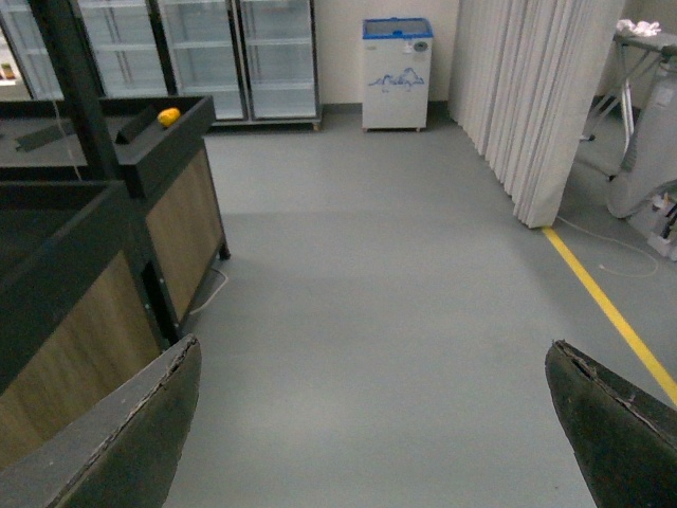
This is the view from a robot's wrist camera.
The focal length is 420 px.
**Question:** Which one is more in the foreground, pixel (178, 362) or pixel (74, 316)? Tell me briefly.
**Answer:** Pixel (178, 362), by the look of it.

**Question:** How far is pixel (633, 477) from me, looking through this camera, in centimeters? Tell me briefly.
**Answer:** Looks like 7.4 cm.

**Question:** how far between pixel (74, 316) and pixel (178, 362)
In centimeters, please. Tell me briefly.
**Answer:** ~88.0 cm

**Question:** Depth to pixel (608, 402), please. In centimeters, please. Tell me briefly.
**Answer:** Approximately 7.9 cm.

